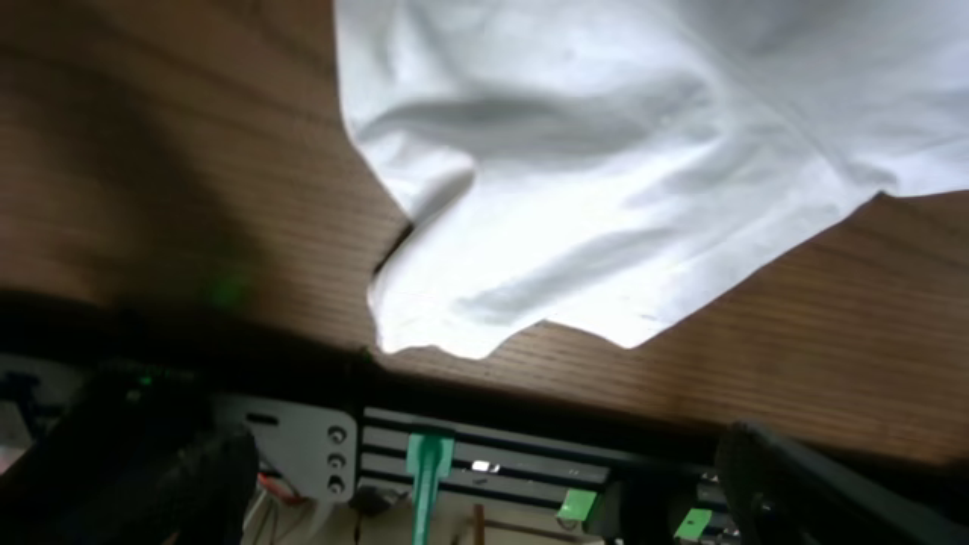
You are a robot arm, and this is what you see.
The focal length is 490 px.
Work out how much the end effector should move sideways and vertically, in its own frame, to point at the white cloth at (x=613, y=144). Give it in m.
0.047 m to the right; 0.035 m up.

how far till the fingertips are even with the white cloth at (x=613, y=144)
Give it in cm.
11.3 cm.

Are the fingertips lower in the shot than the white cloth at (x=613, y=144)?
Yes.

